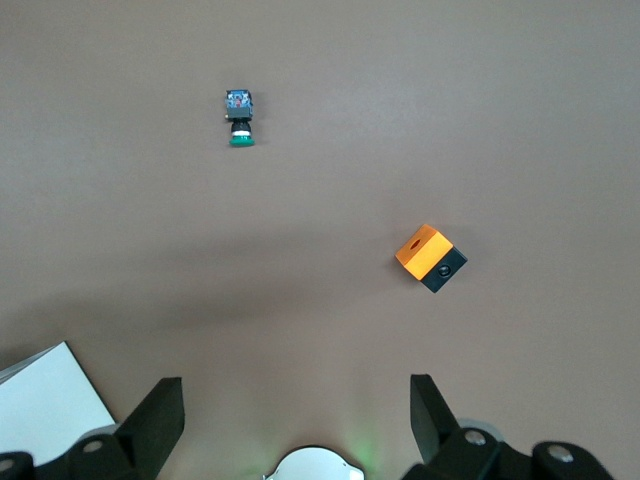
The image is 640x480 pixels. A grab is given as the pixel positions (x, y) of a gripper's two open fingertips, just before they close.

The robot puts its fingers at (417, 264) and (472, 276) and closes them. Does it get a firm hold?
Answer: No

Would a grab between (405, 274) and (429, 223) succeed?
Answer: Yes

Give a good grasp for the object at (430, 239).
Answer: [[412, 280], [452, 238]]

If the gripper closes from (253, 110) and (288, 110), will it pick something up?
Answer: No

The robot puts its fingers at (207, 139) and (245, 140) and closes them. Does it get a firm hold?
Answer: No

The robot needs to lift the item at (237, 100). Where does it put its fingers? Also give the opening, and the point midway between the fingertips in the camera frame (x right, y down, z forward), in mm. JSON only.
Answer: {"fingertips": [[224, 119], [260, 119]], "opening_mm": 56, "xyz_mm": [-122, -187, 592]}

